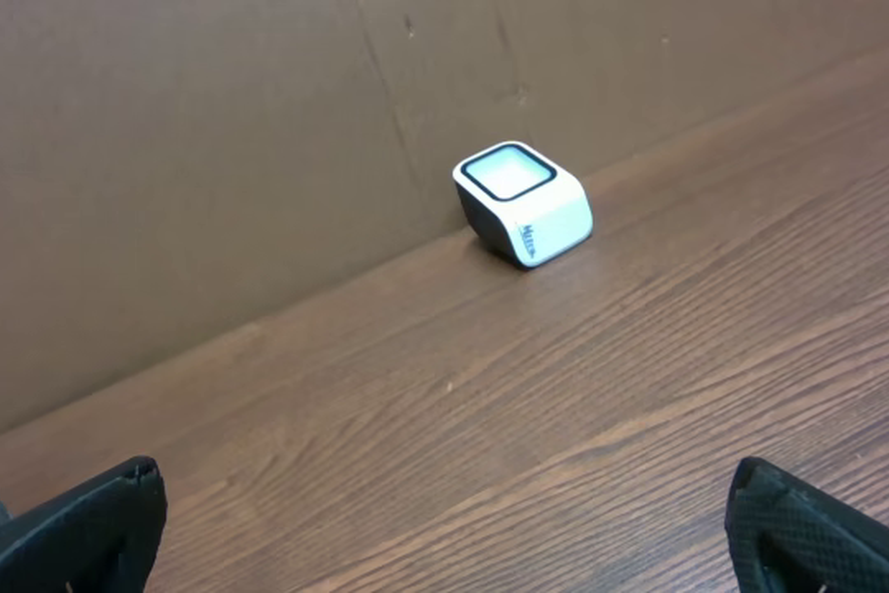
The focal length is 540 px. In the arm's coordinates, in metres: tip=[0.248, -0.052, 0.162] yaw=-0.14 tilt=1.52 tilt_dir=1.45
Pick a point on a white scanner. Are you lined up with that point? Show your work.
White scanner: pixel (522, 205)
Spot straight below the gripper: below the image
Gap right in the image ≈ 0.047 m
Gap up in the image ≈ 0.406 m
Image right, in the arm's axes = (cos(yaw), sin(yaw)) = (cos(-0.14), sin(-0.14)) = (0.990, -0.140)
Image up, in the arm's axes = (-sin(yaw), cos(yaw)) = (0.140, 0.990)
Move = gap right × image right + gap up × image up = 0.047 × (0.990, -0.140) + 0.406 × (0.140, 0.990) = (0.103, 0.395) m
New position = tip + move = (0.248, -0.052) + (0.103, 0.395) = (0.351, 0.343) m
Distance to move = √(0.103² + 0.395²) = 0.408 m
Lined up (within 0.02 m)? 0.408 ≥ 0.02, so no
